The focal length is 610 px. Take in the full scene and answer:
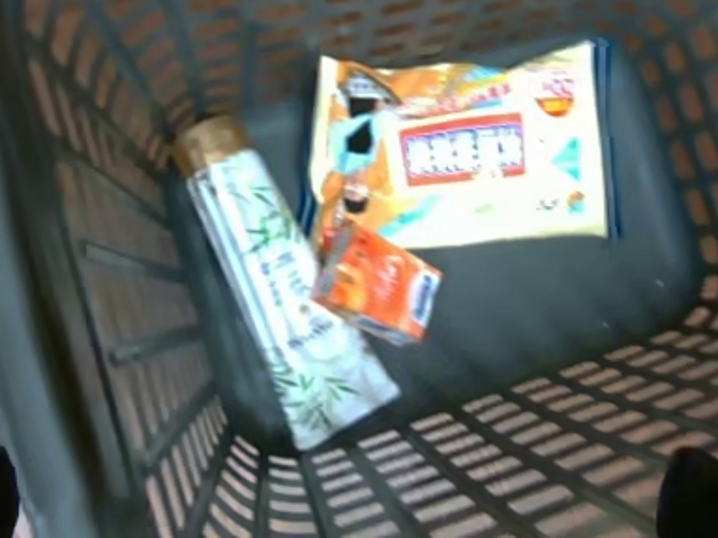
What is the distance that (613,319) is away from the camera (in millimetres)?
452

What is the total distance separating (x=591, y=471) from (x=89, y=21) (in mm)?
284

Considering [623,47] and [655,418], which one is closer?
[655,418]

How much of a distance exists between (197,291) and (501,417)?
20.4cm

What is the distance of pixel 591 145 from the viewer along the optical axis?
0.430 metres

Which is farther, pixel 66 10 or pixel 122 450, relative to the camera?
pixel 66 10

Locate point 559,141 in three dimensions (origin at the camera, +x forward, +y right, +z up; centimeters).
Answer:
(41.9, 13.5, 8.6)

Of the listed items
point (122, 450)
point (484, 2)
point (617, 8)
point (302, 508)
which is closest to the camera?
point (122, 450)

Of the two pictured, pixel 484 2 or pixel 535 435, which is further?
pixel 484 2

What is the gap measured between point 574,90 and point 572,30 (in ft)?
0.156

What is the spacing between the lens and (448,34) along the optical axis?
39.4cm

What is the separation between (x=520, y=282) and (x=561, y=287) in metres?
0.032

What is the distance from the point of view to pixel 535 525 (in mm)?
244

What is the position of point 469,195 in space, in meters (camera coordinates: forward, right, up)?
(0.409, 0.073, 0.049)

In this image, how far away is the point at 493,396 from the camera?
0.406 metres

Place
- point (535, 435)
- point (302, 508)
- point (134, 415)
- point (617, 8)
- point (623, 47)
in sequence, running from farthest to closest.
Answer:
point (623, 47) > point (617, 8) > point (535, 435) > point (302, 508) > point (134, 415)

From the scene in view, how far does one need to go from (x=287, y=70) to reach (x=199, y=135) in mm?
67

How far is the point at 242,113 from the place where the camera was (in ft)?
1.313

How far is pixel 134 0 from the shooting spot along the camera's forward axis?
0.247m

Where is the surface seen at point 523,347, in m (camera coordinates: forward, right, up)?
(0.438, 0.116, -0.056)

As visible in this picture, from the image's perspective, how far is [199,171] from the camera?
1.184 feet

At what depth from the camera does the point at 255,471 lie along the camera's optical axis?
341 millimetres

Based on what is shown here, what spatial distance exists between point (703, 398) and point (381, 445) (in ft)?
0.584
